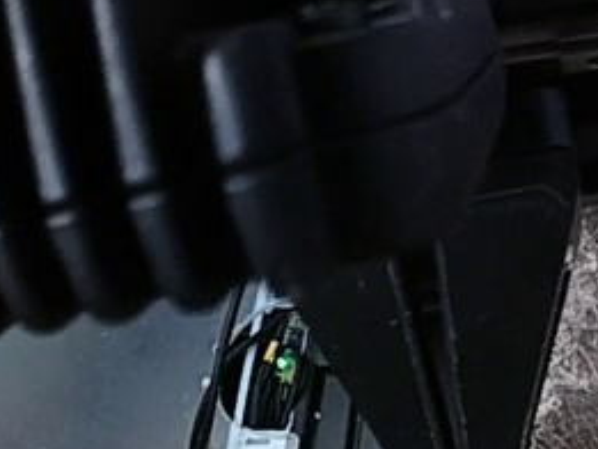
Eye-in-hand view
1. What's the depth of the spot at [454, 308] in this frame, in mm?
110 mm
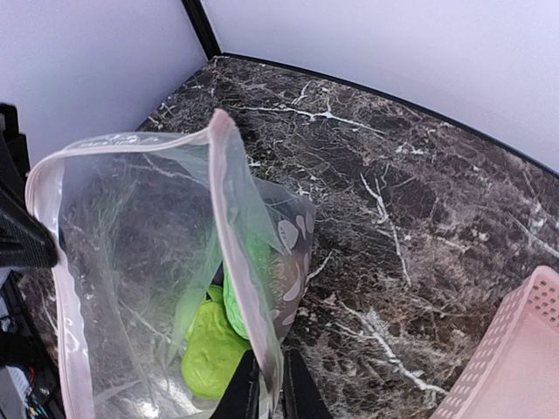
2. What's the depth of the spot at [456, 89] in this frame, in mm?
389 mm
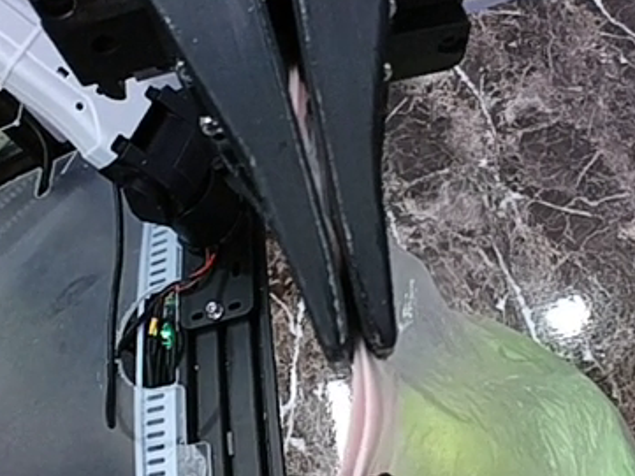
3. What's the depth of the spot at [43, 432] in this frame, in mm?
498 mm
